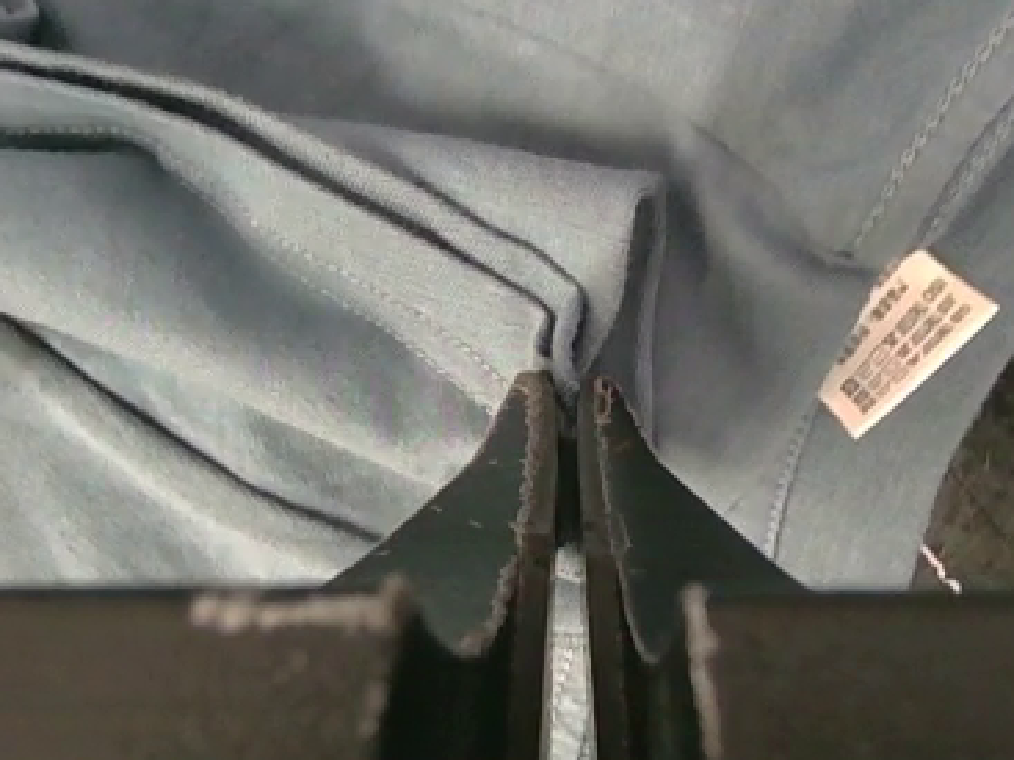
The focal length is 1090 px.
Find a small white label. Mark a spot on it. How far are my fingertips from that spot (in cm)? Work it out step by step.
Where the fingertips would meet: pixel (567, 401), depth: about 14.9 cm
Small white label: pixel (921, 316), depth: about 14.6 cm
Forward = object depth - fingertip depth = 14.6 - 14.9 = -0.3 cm
Right of the fingertips: about 4.8 cm
Down from the fingertips: about -1.2 cm
Distance = sqrt(forward^2 + right^2 + down^2) = sqrt((-0.3)^2 + 4.8^2 + (-1.2)^2) = 5.0 cm
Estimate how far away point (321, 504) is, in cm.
18.0
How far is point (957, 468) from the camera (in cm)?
16.1
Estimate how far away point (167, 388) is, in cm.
18.1
